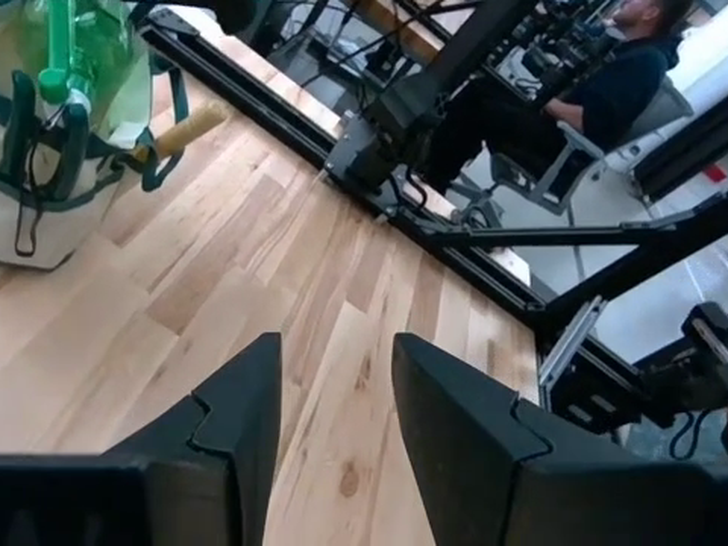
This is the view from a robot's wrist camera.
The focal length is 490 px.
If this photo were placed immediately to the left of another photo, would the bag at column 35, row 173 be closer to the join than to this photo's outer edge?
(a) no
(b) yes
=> a
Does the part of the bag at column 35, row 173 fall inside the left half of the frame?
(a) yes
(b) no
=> a
